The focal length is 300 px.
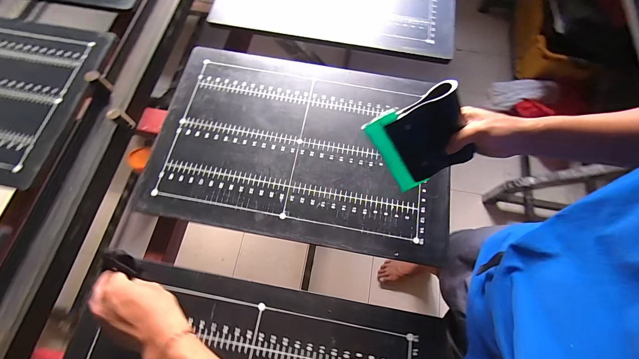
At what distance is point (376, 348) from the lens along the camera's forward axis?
0.484 m

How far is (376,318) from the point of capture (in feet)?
1.635

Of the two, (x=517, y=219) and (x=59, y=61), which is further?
(x=517, y=219)

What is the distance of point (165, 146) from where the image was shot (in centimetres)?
59.9

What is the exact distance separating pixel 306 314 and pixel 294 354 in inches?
2.42

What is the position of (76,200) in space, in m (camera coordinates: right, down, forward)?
(-0.468, 0.040, 0.565)

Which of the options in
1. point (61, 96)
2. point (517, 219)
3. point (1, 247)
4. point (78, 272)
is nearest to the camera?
point (1, 247)

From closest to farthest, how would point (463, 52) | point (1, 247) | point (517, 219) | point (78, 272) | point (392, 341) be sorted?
point (392, 341), point (1, 247), point (78, 272), point (517, 219), point (463, 52)

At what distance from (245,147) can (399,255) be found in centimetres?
36.8

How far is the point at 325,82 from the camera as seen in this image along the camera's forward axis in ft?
2.201

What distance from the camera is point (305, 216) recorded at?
55.4 centimetres

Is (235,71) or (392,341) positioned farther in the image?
(235,71)

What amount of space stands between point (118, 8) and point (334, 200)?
0.738 meters

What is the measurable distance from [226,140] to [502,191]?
129.2cm

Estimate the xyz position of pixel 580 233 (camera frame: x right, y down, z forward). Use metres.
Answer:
(0.296, 0.060, 0.338)

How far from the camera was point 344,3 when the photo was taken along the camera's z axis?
1.176 metres

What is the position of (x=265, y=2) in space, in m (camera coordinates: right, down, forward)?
(-0.229, -0.755, 1.245)

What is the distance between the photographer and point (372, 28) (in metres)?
1.279

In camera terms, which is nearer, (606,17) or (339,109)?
(339,109)

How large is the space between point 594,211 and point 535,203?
137.2cm

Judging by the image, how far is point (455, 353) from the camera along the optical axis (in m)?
0.557

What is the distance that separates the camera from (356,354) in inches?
18.95

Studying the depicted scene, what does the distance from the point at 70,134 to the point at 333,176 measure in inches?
22.42
